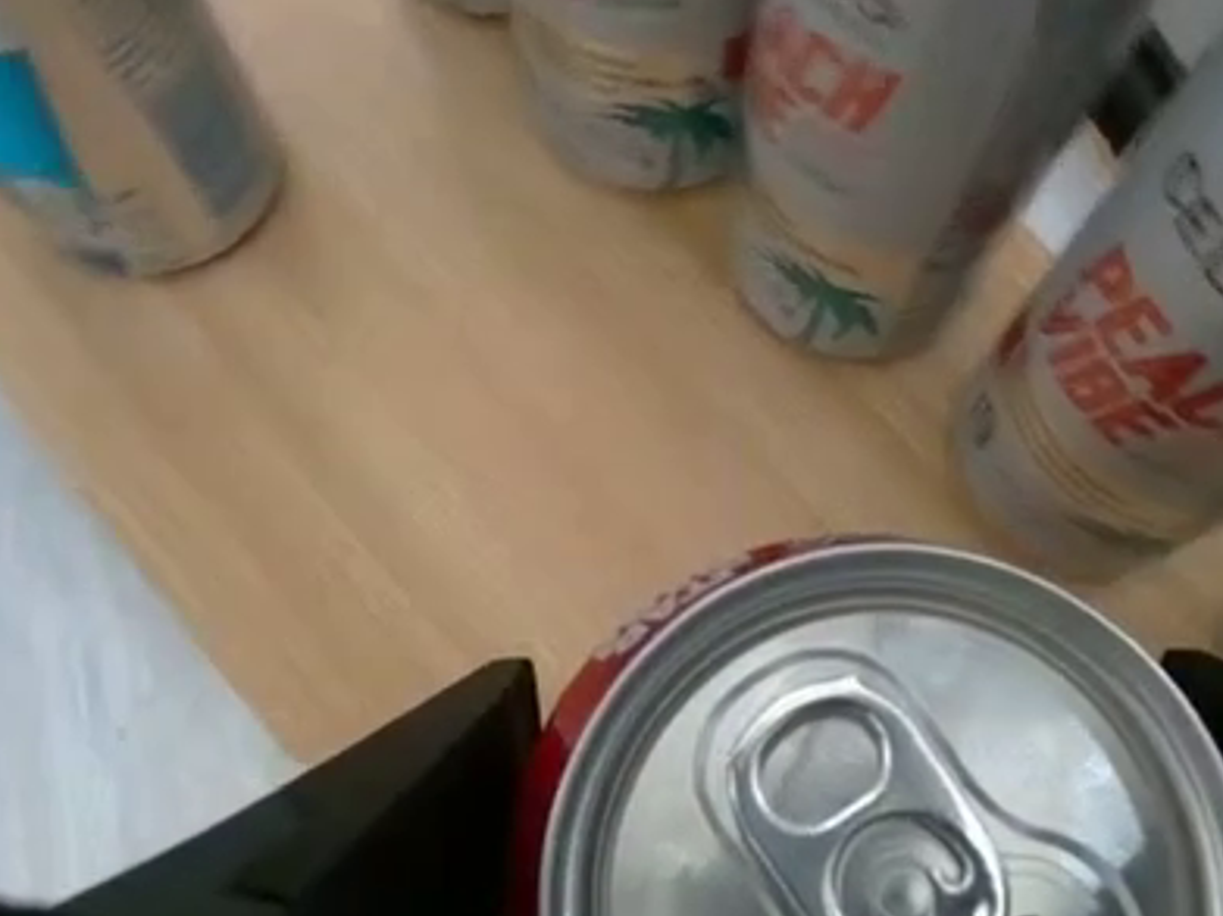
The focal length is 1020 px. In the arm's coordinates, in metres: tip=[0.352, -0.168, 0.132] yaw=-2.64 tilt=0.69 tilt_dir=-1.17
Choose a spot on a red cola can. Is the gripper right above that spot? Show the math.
Red cola can: pixel (889, 833)
Going straight down, the gripper lands at: (850, 721)
Error right in the picture ≈ -0.002 m
Error up in the picture ≈ -0.012 m
Picture right, in the arm's axes = (cos(yaw), sin(yaw)) = (cos(-2.64), sin(-2.64)) = (-0.877, -0.481)
Picture up, in the arm's axes = (-sin(yaw), cos(yaw)) = (0.481, -0.877)
Move = error right × picture right + error up × picture up = -0.002 × (-0.877, -0.481) + (-0.012) × (0.481, -0.877) = (-0.004, 0.011) m
Target = tip + move = (0.352, -0.168) + (-0.004, 0.011) = (0.348, -0.157) m
Distance to move = √((-0.004)² + 0.011²) = 0.012 m
Lined up (within 0.02 m)? 0.012 < 0.02, so yes
